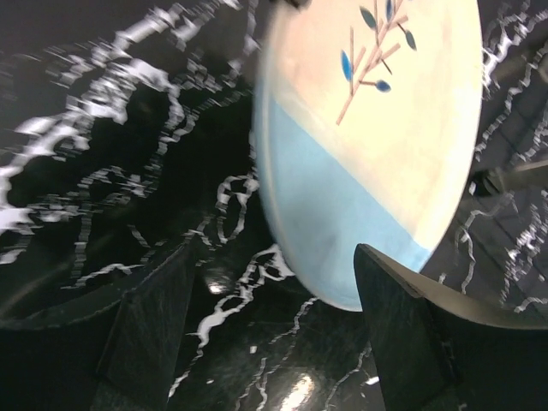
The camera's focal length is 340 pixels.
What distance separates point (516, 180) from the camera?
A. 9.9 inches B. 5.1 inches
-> A
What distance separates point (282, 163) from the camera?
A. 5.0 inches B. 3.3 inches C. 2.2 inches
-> A
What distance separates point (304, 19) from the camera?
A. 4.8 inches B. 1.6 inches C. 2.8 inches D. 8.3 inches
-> A
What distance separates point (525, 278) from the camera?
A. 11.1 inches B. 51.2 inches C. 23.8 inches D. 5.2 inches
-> A
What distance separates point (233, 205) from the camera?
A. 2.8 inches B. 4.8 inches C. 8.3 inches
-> C
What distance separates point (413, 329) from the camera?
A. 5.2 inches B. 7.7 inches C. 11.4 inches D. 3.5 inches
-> D
